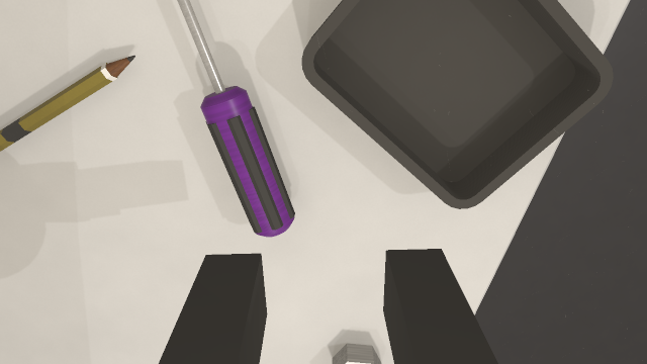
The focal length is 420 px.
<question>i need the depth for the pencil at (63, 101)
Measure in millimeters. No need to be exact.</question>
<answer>181 mm.</answer>
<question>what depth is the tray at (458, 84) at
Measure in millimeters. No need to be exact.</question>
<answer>177 mm.</answer>
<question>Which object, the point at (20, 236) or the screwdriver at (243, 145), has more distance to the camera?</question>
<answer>The point at (20, 236).</answer>
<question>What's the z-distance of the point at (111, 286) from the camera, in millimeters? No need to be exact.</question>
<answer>231 mm.</answer>
